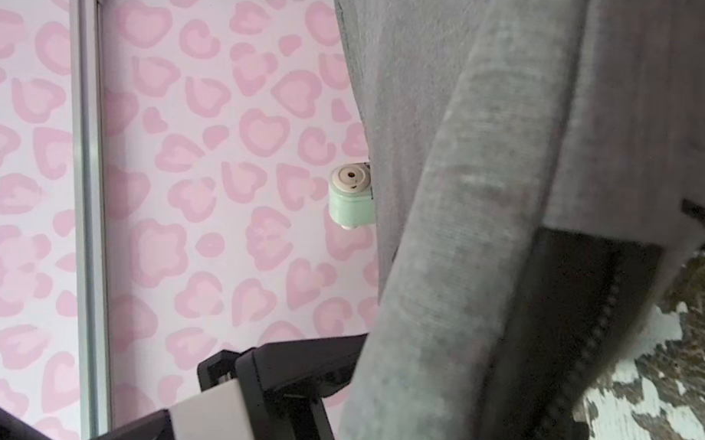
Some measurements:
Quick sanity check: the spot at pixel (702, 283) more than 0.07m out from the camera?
Yes
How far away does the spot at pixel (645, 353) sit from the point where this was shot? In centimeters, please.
Close to 22.5cm.
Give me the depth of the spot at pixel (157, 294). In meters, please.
0.786m or so.
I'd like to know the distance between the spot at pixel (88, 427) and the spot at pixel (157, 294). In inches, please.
Roughly 6.4in.
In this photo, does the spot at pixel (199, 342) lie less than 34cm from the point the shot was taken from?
No
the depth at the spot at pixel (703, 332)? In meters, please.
Its depth is about 0.189m.
